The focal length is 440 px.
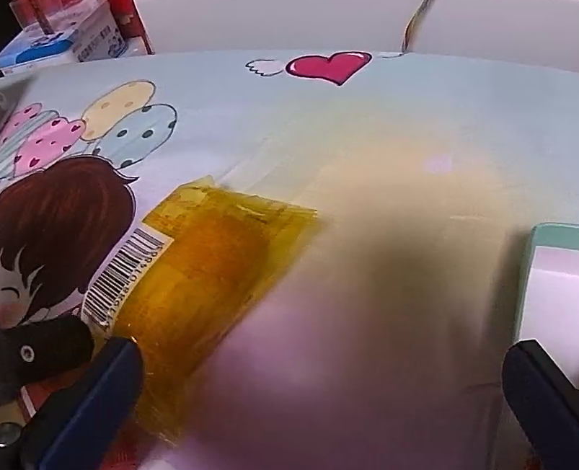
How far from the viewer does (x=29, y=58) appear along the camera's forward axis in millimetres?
430

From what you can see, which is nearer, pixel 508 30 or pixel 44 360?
pixel 44 360

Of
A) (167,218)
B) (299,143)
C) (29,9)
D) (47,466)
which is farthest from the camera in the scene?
(29,9)

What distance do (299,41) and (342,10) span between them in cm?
4.7

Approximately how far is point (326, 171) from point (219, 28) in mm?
209

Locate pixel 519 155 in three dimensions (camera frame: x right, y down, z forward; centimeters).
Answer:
(12.3, -4.2, 21.2)

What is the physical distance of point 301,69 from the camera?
0.939 feet

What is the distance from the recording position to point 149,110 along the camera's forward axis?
0.29 m

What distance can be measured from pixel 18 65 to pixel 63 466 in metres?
0.53

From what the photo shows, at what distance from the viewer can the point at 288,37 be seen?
0.34 m

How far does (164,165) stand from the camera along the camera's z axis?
10.01 inches

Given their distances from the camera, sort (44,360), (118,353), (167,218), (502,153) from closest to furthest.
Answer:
1. (118,353)
2. (44,360)
3. (167,218)
4. (502,153)

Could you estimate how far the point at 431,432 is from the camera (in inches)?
5.76

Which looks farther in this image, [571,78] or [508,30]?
[508,30]

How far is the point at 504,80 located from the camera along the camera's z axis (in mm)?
252

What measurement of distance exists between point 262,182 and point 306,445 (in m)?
0.13

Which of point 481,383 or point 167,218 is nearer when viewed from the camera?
point 481,383

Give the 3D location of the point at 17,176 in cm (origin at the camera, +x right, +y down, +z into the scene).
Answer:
(-20.5, -4.1, 28.7)

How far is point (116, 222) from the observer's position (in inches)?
9.27

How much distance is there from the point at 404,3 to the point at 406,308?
23.2 centimetres

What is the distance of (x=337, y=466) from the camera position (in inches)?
5.73

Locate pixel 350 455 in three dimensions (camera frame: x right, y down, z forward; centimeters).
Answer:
(2.1, 8.1, 14.7)

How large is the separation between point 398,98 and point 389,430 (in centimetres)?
18.9
